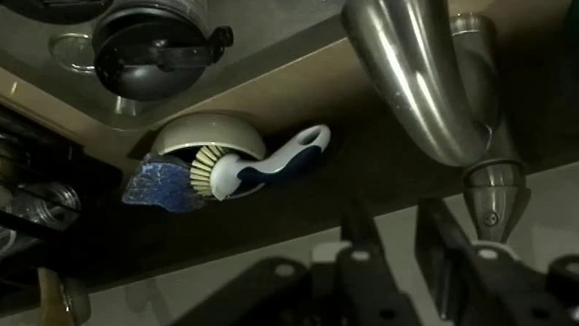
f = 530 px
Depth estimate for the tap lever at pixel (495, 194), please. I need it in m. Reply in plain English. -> The tap lever at pixel (495, 194) lies at roughly 0.387 m from the camera.
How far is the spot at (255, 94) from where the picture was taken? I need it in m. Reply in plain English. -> In this image, the depth of the spot at (255, 94) is roughly 0.544 m.
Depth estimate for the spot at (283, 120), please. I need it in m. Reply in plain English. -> The camera is separated from the spot at (283, 120) by 0.581 m.
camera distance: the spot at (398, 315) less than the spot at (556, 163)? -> yep
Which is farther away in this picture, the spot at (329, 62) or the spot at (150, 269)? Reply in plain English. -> Ranking the spot at (329, 62) and the spot at (150, 269) by depth, the farther comes out as the spot at (150, 269).
